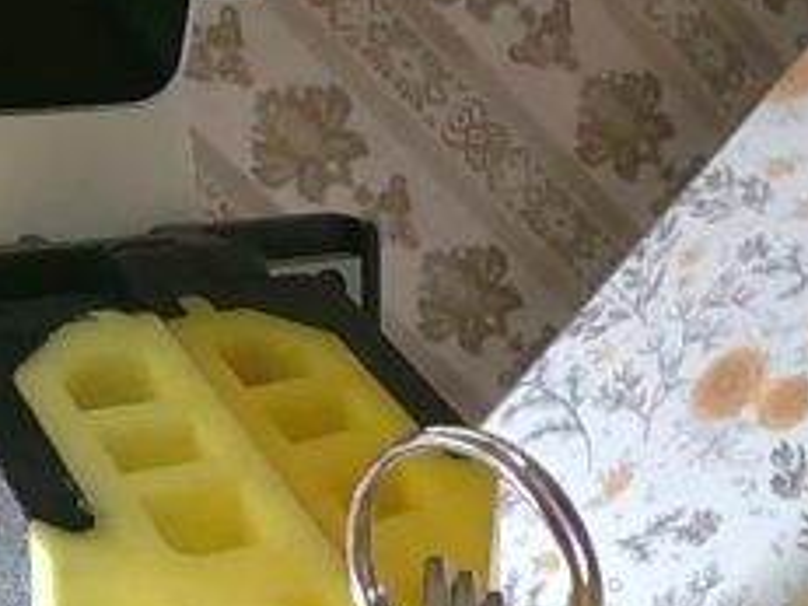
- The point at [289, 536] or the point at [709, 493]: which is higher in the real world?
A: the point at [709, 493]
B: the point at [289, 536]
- B
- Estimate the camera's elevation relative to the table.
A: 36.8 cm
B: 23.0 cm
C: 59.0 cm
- A
